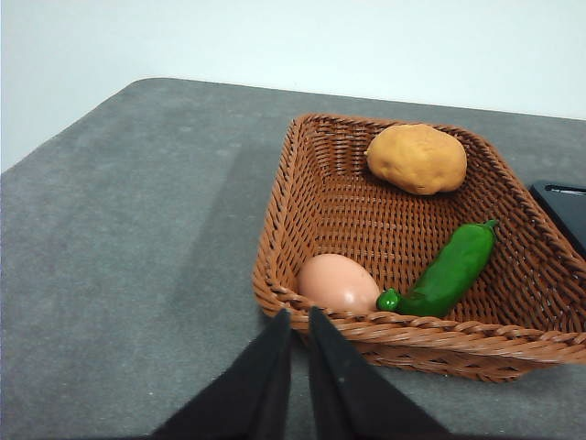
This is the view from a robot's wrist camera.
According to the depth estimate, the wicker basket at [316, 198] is fifteen inches from the camera.
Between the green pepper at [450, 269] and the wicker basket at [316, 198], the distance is six inches.
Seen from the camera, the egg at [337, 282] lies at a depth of nine inches.
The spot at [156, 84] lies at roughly twenty-seven inches from the camera.
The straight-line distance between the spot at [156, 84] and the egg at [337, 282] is twenty-two inches.
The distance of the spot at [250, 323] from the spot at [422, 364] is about four inches.
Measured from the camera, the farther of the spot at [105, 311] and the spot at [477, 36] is the spot at [477, 36].
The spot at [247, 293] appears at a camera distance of twelve inches.
